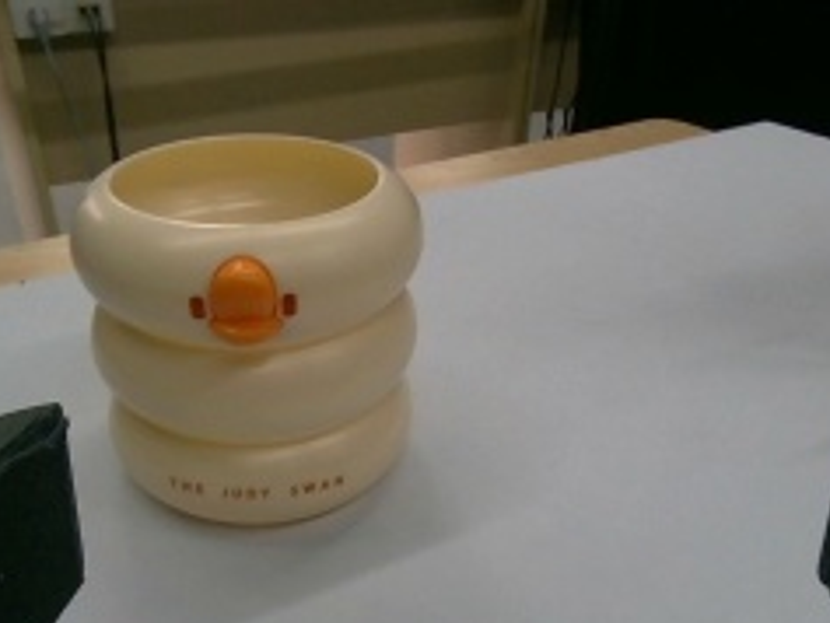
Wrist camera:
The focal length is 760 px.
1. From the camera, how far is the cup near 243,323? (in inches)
approximately 7.5 in
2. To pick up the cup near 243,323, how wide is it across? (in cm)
approximately 9.7 cm
